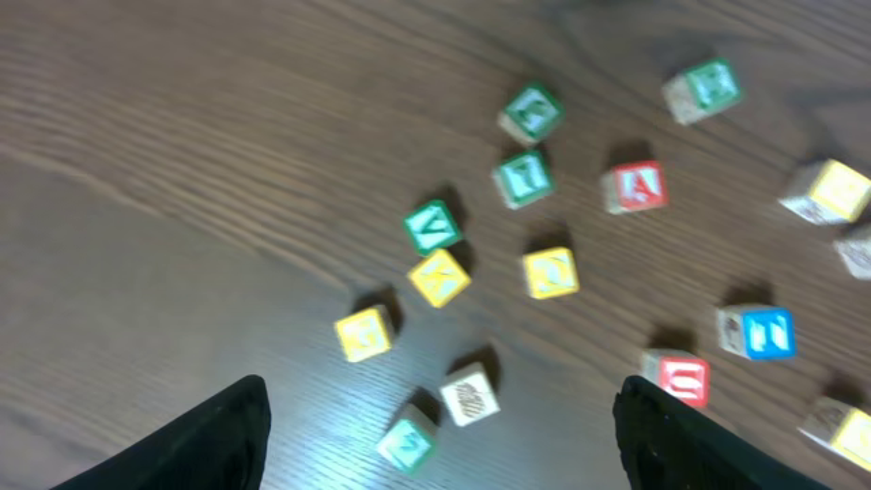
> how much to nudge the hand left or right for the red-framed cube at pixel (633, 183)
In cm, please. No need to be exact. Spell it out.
thirteen centimetres to the right
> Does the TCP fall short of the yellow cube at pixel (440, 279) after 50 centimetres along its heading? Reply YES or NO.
NO
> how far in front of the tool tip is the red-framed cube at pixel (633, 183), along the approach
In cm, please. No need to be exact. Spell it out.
twenty-one centimetres
